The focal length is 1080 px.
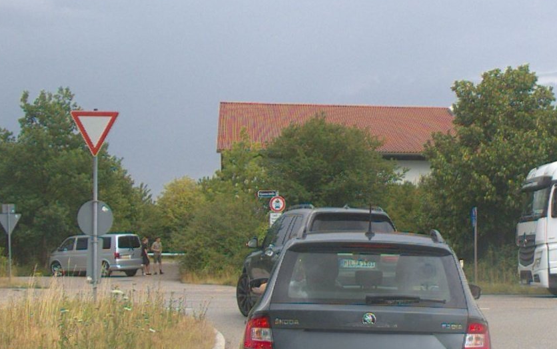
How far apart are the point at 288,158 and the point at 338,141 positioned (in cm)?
270

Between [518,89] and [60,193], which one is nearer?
[518,89]

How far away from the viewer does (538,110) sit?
43.0m

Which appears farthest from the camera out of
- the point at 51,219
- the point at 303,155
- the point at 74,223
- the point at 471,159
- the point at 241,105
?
the point at 241,105

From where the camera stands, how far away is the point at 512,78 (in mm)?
42319

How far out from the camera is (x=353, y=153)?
157ft

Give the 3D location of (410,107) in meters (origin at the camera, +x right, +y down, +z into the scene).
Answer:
(8.74, -4.28, 71.33)

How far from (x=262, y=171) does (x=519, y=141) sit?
67.0ft

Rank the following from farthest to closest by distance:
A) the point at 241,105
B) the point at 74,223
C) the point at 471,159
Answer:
the point at 241,105 > the point at 74,223 > the point at 471,159

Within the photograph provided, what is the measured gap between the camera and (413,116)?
68.5 m

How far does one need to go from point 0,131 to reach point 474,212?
30.9 m

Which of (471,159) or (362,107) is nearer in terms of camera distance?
(471,159)

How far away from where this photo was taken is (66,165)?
55.2 meters

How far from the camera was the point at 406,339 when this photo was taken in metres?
6.26

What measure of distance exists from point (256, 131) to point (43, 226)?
13.9 metres

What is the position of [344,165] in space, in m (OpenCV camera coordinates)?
(2.91, -0.35, 47.70)

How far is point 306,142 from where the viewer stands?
4866 centimetres

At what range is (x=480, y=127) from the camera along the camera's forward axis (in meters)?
41.8

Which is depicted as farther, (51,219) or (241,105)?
(241,105)

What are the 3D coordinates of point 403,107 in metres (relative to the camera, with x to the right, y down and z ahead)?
(8.28, -4.27, 71.24)

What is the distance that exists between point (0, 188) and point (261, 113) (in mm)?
18140

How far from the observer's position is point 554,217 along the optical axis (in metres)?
29.4

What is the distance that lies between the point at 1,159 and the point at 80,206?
4731 mm
